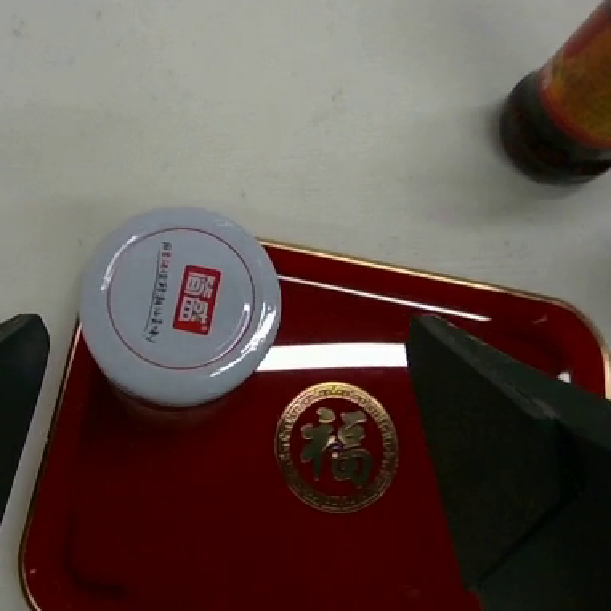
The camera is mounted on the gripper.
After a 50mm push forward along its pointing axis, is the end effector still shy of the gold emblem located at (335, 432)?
no
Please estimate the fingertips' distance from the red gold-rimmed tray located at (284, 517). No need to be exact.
148mm
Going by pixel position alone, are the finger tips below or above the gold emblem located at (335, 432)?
above
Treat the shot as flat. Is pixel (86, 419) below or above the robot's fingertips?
below
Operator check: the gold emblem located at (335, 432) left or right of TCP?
right
